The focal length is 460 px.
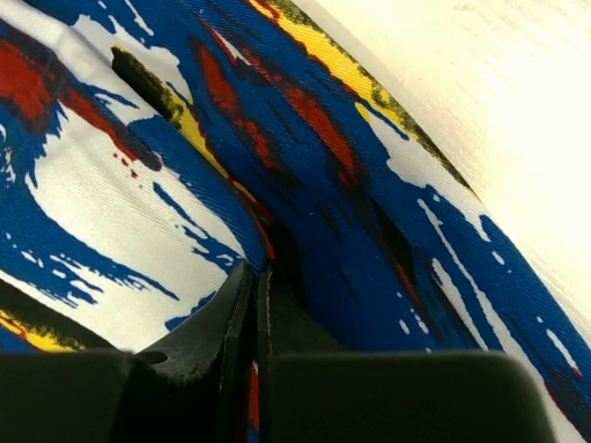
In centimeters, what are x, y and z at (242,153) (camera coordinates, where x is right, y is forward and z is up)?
(-1.9, 16.3, 2.5)

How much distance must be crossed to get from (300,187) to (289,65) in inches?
1.64

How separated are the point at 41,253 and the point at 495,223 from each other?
17.2 cm

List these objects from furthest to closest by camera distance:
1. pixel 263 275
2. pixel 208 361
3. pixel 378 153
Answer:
pixel 378 153 > pixel 263 275 > pixel 208 361

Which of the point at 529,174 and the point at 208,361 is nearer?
the point at 208,361

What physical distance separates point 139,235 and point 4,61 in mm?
95

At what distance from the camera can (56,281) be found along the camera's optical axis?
182 mm

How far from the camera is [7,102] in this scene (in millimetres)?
185

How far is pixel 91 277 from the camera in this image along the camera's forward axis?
0.179 m

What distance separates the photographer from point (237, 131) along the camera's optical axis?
0.533 ft

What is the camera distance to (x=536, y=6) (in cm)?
13.5

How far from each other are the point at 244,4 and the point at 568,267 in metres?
0.135

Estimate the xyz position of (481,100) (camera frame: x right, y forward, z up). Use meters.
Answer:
(0.058, 0.144, 0.038)

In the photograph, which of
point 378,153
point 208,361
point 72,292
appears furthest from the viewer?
point 72,292

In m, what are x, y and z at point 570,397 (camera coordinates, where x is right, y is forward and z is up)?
(0.085, 0.145, -0.054)

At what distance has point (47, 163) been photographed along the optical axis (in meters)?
0.177

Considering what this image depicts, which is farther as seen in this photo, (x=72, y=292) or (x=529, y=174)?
(x=72, y=292)

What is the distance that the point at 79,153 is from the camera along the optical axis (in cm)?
17.3

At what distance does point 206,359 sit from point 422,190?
0.100 metres

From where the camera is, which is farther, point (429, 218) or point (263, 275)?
point (429, 218)

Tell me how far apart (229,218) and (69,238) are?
0.069 metres

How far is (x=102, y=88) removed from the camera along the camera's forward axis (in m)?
0.168

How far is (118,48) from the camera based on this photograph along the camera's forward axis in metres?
0.170
